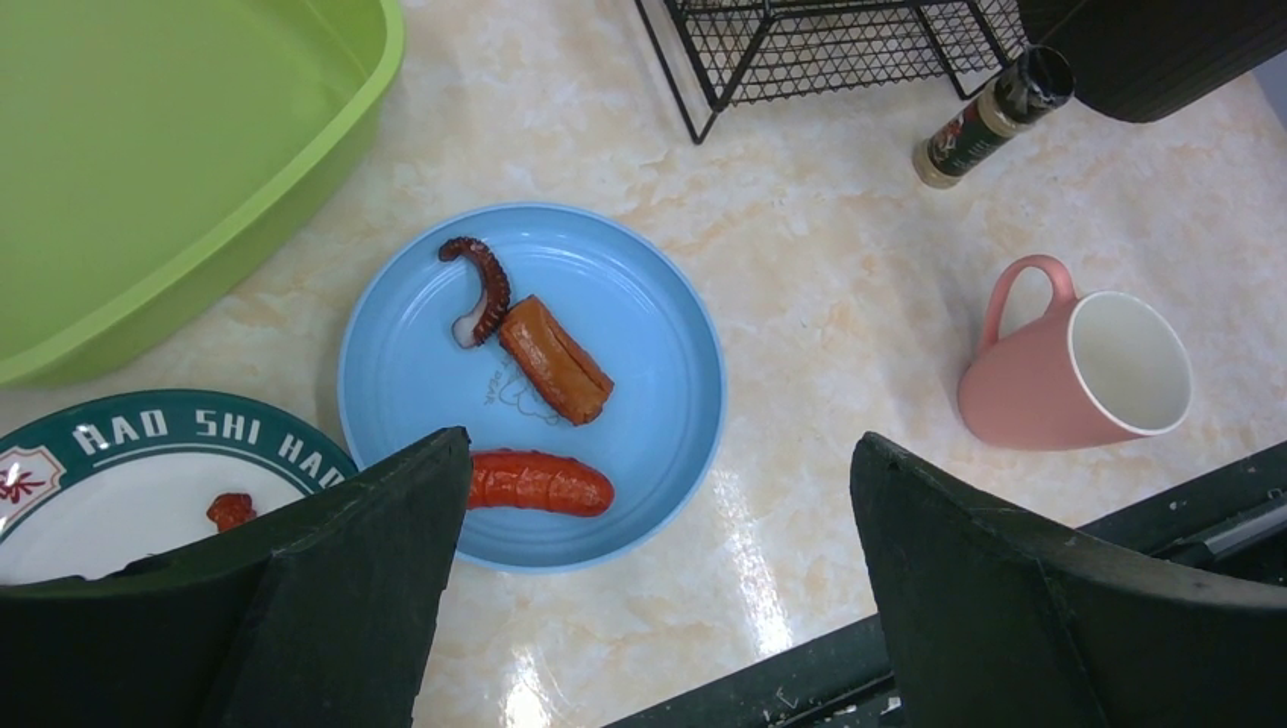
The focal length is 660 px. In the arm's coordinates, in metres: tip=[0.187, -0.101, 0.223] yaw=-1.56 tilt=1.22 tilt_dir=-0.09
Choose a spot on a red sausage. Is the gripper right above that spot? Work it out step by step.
Red sausage: pixel (524, 478)
Spot straight below the gripper: (556, 528)
Error right in the picture: about -0.019 m
Error up in the picture: about 0.022 m
Picture right, in the arm's axes = (cos(yaw), sin(yaw)) = (cos(-1.56), sin(-1.56)) = (0.011, -1.000)
Picture up, in the arm's axes = (-sin(yaw), cos(yaw)) = (1.000, 0.011)
Move = error right * picture right + error up * picture up = -0.019 * (0.011, -1.000) + 0.022 * (1.000, 0.011) = (0.022, 0.019) m
Goal = tip + move = (0.187, -0.101) + (0.022, 0.019) = (0.209, -0.082) m
Distance to move = sqrt(0.022^2 + 0.019^2) = 0.029 m
Lined up (within 0.02 m)? 0.029 >= 0.02, so no
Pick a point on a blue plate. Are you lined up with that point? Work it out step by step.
Blue plate: pixel (422, 385)
Spot straight below the gripper: (556, 528)
Error right in the picture: about -0.073 m
Error up in the picture: about 0.072 m
Picture right, in the arm's axes = (cos(yaw), sin(yaw)) = (cos(-1.56), sin(-1.56)) = (0.011, -1.000)
Picture up, in the arm's axes = (-sin(yaw), cos(yaw)) = (1.000, 0.011)
Move = error right * picture right + error up * picture up = -0.073 * (0.011, -1.000) + 0.072 * (1.000, 0.011) = (0.071, 0.074) m
Goal = tip + move = (0.187, -0.101) + (0.071, 0.074) = (0.258, -0.027) m
Distance to move = sqrt(0.071^2 + 0.074^2) = 0.103 m
Lined up (within 0.02 m)? 0.103 >= 0.02, so no
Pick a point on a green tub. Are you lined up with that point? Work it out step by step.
Green tub: pixel (190, 109)
Spot straight below the gripper: (556, 528)
Error right in the picture: about -0.213 m
Error up in the picture: about 0.220 m
Picture right, in the arm's axes = (cos(yaw), sin(yaw)) = (cos(-1.56), sin(-1.56)) = (0.011, -1.000)
Picture up, in the arm's axes = (-sin(yaw), cos(yaw)) = (1.000, 0.011)
Move = error right * picture right + error up * picture up = -0.213 * (0.011, -1.000) + 0.220 * (1.000, 0.011) = (0.218, 0.215) m
Goal = tip + move = (0.187, -0.101) + (0.218, 0.215) = (0.405, 0.114) m
Distance to move = sqrt(0.218^2 + 0.215^2) = 0.306 m
Lined up (within 0.02 m)? 0.306 >= 0.02, so no
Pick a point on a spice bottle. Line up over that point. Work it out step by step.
Spice bottle: pixel (1029, 90)
Spot straight below the gripper: (556, 528)
Error right in the picture: about 0.262 m
Error up in the picture: about 0.254 m
Picture right, in the arm's axes = (cos(yaw), sin(yaw)) = (cos(-1.56), sin(-1.56)) = (0.011, -1.000)
Picture up, in the arm's axes = (-sin(yaw), cos(yaw)) = (1.000, 0.011)
Move = error right * picture right + error up * picture up = 0.262 * (0.011, -1.000) + 0.254 * (1.000, 0.011) = (0.257, -0.259) m
Goal = tip + move = (0.187, -0.101) + (0.257, -0.259) = (0.444, -0.360) m
Distance to move = sqrt(0.257^2 + (-0.259)^2) = 0.365 m
Lined up before the move (within 0.02 m)? 0.365 >= 0.02, so no
